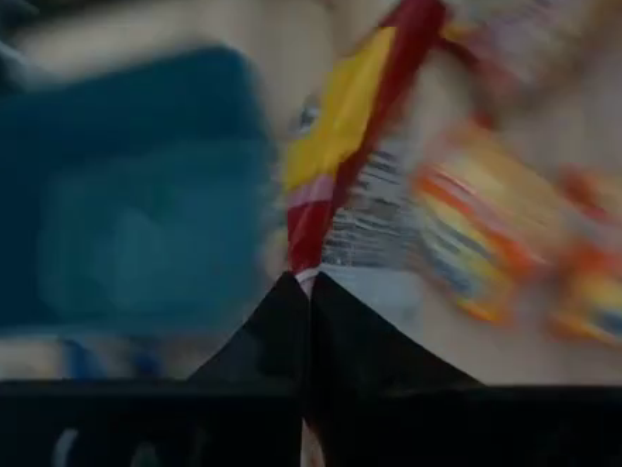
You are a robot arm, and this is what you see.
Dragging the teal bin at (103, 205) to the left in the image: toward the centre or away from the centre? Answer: away from the centre
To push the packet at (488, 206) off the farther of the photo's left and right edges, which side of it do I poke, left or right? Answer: right
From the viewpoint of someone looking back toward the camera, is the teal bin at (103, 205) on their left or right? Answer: right
